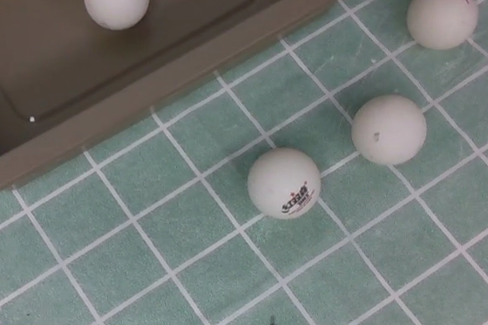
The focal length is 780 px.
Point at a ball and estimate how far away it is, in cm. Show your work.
Position in the image: (283, 177)
Edge pixels: (247, 183), (320, 183)
Size in the image = 320 - 247 = 73 px
True size ≈ 3.9 cm
Distance = focal length × true size / size in the image = 780 × 3.9 / 73 = 41.7 cm
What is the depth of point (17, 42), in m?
0.501
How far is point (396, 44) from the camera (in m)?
0.494
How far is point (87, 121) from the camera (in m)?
0.377
